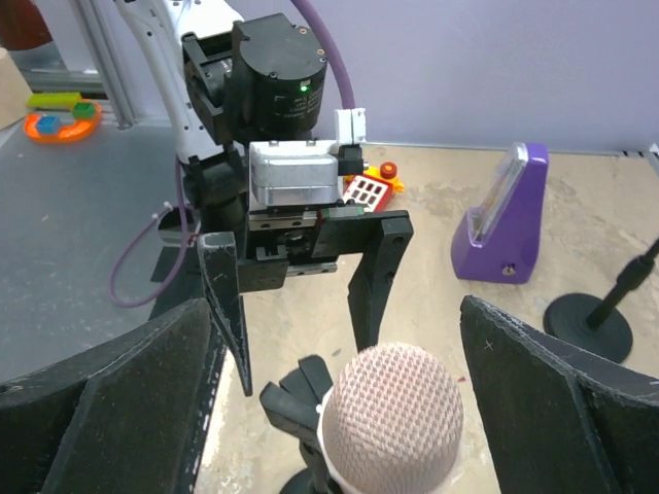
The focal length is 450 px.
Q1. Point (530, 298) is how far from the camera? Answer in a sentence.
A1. The depth is 62.0 cm.

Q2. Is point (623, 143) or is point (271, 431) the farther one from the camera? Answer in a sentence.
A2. It would be point (623, 143).

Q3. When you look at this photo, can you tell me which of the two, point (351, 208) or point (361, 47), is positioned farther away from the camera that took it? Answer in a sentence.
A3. I'd go with point (361, 47).

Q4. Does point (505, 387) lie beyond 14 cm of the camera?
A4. no

